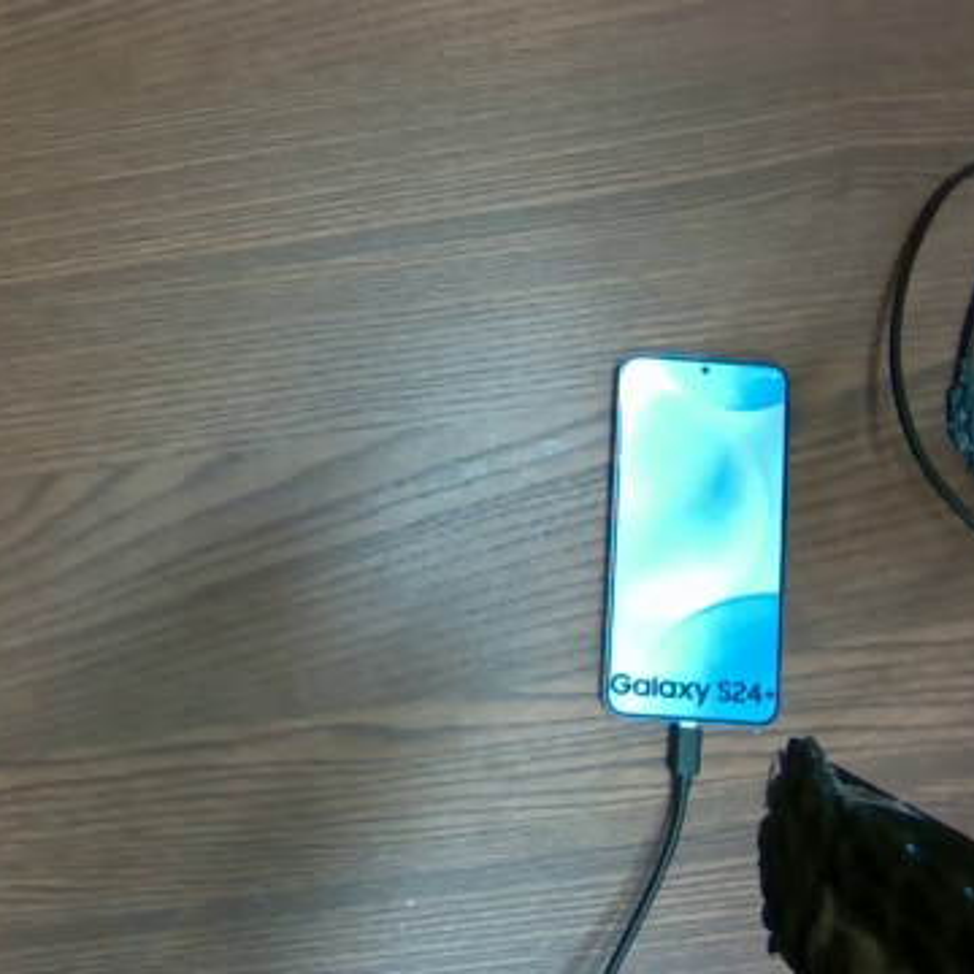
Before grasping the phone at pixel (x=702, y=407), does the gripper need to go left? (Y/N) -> N
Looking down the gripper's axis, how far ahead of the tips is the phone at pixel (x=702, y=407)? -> 29 cm
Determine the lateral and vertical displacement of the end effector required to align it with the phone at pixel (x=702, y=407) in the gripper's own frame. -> 15 cm to the right, 7 cm down
